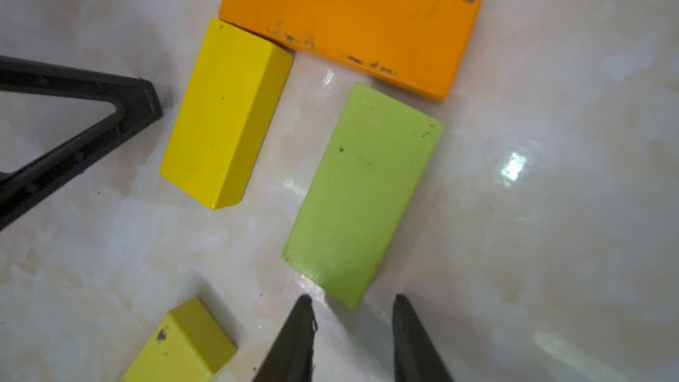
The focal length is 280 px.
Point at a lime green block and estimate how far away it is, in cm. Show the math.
Pixel: (384, 138)
Opposite edges: (316, 282), (401, 103)
Span in pixels = √((401 - 316)² + (282 - 103)²) = 198 px
Real span ≈ 5.9 cm
Depth = focal length · real span / span in pixels = 280 · 5.9 / 198 = 8.3 cm
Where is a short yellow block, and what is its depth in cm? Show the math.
Pixel: (243, 66)
Opposite edges: (193, 197), (254, 34)
Span in pixels = √((254 - 193)² + (197 - 34)²) = 174 px
Real span ≈ 6.0 cm
Depth = focal length · real span / span in pixels = 280 · 6.0 / 174 = 9.7 cm
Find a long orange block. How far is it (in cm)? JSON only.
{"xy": [390, 24], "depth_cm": 8.6}
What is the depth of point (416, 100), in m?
0.097
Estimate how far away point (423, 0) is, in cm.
8.3
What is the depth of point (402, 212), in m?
0.083
